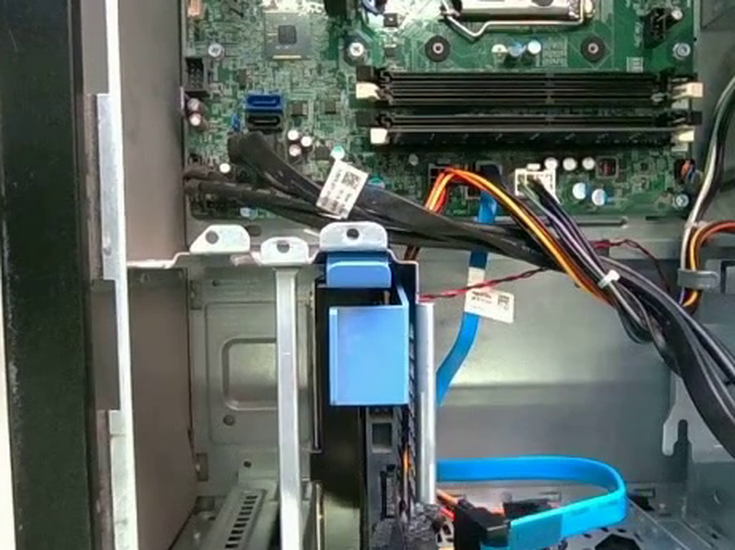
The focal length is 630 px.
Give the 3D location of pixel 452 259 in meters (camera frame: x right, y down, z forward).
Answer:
(0.038, -0.007, 0.284)

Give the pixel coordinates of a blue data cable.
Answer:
(544, 469)

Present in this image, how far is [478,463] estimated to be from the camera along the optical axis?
0.212 metres

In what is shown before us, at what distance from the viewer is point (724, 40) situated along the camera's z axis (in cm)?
31.7

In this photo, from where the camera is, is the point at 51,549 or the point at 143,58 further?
the point at 143,58

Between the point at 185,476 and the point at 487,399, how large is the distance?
154 mm

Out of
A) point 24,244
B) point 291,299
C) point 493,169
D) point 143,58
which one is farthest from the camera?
point 493,169

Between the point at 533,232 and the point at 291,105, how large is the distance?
12.7cm

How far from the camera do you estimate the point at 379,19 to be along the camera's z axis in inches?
11.85

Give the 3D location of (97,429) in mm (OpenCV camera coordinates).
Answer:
(-65, 37, 149)

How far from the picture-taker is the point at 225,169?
0.944 feet

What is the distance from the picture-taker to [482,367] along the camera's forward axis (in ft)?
1.066

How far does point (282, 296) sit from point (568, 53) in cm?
21.3

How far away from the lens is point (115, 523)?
15.2cm

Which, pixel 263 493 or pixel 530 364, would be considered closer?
pixel 263 493

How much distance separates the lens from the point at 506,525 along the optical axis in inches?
5.79

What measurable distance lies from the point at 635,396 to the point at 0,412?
0.330 meters

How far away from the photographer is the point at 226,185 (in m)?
0.254
